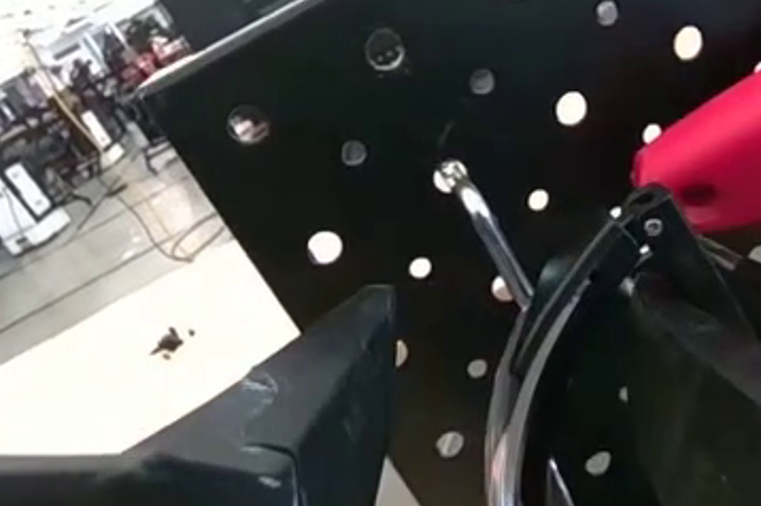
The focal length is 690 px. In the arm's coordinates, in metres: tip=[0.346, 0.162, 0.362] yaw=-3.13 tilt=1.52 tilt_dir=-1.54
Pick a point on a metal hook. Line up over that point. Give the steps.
Metal hook: pixel (489, 228)
Going straight down, the gripper lands at: (527, 350)
Offset right in the picture ≈ -0.001 m
Offset up in the picture ≈ 0.024 m
Picture right, in the arm's axes = (cos(yaw), sin(yaw)) = (cos(-3.13), sin(-3.13)) = (-1.000, -0.012)
Picture up, in the arm's axes = (-sin(yaw), cos(yaw)) = (0.012, -1.000)
Move = offset right × picture right + offset up × picture up = -0.001 × (-1.000, -0.012) + 0.024 × (0.012, -1.000) = (0.001, -0.024) m
Goal = tip + move = (0.346, 0.162) + (0.001, -0.024) = (0.347, 0.138) m
Length of the move = √(0.001² + (-0.024)²) = 0.024 m
Lined up before moving (within 0.02 m)? 0.024 ≥ 0.02, so no
